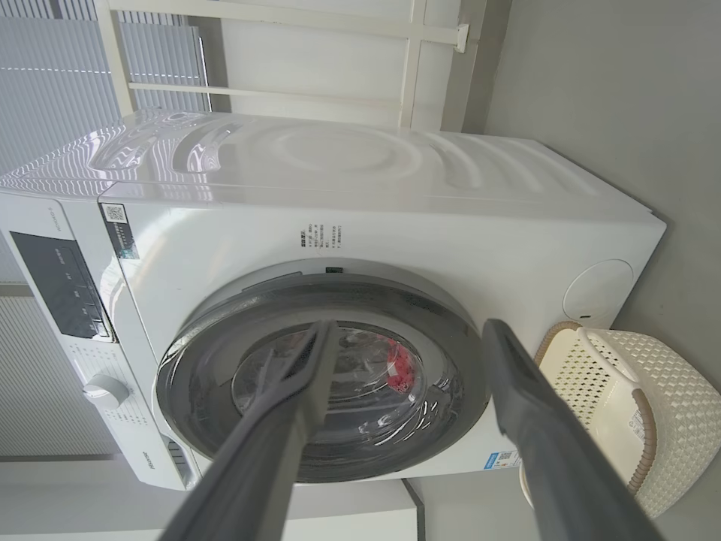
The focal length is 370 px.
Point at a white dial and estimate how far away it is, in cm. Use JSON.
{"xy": [101, 391], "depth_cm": 51.8}
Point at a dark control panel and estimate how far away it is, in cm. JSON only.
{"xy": [61, 286], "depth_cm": 42.8}
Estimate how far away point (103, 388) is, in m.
0.512
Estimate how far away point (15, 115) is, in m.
1.145
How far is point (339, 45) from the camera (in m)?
1.179
